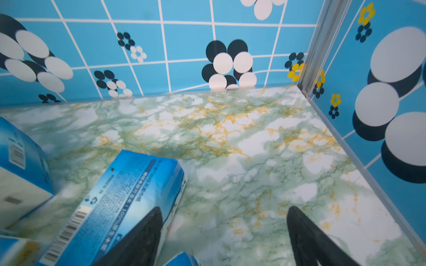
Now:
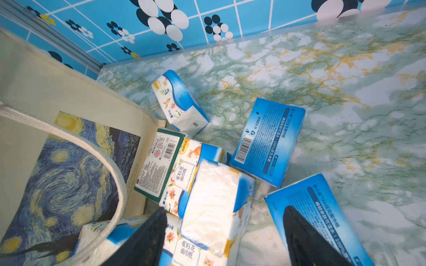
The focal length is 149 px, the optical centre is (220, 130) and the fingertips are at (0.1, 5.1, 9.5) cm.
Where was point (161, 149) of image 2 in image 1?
out of view
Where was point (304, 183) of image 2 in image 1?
out of view
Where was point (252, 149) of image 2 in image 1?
[81, 230]
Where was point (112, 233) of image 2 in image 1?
out of view
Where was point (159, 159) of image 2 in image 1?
out of view
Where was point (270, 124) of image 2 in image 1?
[124, 183]
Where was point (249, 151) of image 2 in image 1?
[74, 237]
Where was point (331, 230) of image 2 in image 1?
out of view
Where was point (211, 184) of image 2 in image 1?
out of view
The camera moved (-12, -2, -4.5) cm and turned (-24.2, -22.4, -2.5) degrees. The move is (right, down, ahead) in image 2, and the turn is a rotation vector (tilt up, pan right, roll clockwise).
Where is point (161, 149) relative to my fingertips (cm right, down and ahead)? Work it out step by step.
In image 1: out of view, so can't triangulate
Depth ≈ 32.9 cm
Right of the camera ≈ -13.2 cm
Down from the camera ≈ 4.0 cm
Offset = (right, down, depth) - fingertips = (-13.2, 4.0, 32.9) - (0.1, 5.1, 9.5) = (-13.3, -1.1, 23.4) cm
Is that point where the fingertips would close? no
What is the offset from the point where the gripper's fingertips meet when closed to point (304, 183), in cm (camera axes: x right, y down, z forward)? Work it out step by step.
In image 1: out of view, so can't triangulate
Depth ≈ 21.7 cm
Right of the camera ≈ 12.1 cm
Down from the camera ≈ 7.3 cm
Offset = (right, down, depth) - fingertips = (12.1, 7.3, 21.7) - (0.1, 5.1, 9.5) = (12.0, 2.2, 12.2) cm
Is that point where the fingertips would close? no
